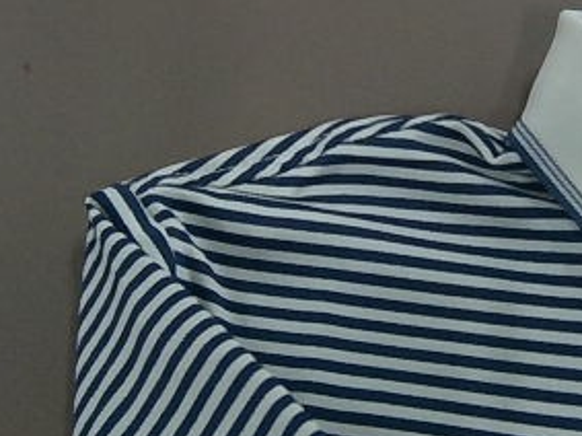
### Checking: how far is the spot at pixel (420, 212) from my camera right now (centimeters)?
The camera is 26.0cm from the spot at pixel (420, 212).

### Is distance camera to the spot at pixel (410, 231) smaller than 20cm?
No

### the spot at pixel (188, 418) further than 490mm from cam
No

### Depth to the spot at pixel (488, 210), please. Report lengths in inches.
Looks like 10.1in.

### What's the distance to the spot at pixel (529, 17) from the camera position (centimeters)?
About 28.2cm.

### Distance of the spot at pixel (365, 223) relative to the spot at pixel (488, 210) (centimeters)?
I get 3.4cm.

